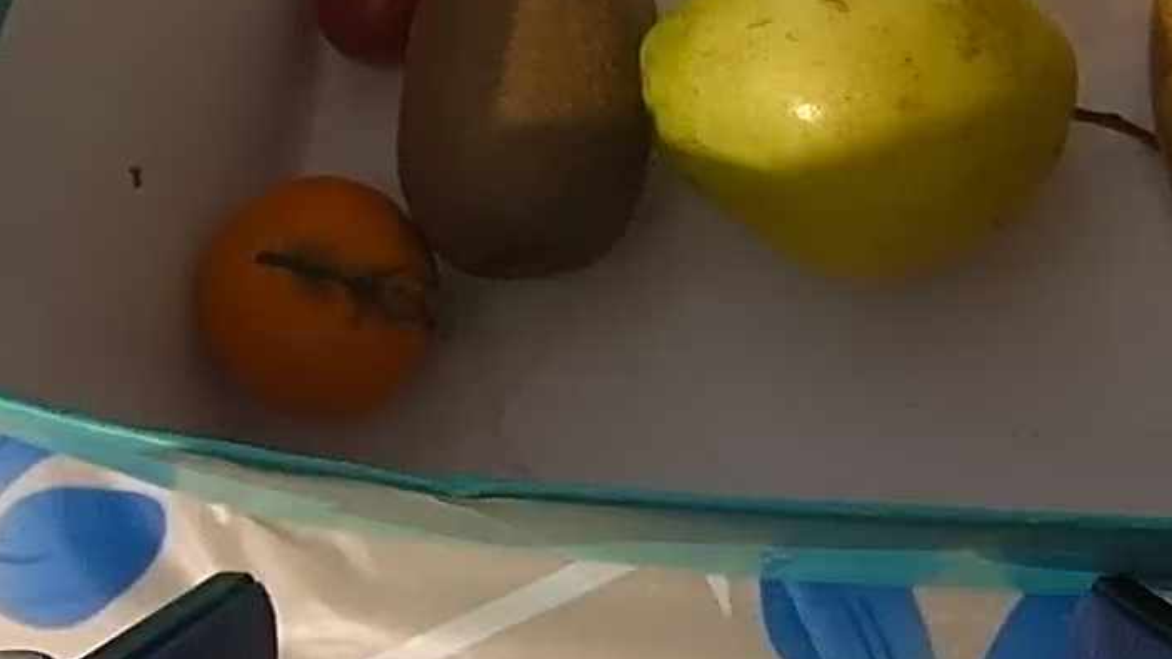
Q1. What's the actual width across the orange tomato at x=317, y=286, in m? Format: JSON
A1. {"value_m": 0.040}

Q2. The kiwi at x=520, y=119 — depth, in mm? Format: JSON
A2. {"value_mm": 200}

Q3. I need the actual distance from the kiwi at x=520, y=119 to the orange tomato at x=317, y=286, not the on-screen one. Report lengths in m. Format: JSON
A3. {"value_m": 0.042}

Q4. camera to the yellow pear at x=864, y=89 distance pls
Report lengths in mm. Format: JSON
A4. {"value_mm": 177}

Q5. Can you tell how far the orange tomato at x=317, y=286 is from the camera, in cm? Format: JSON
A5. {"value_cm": 19.6}

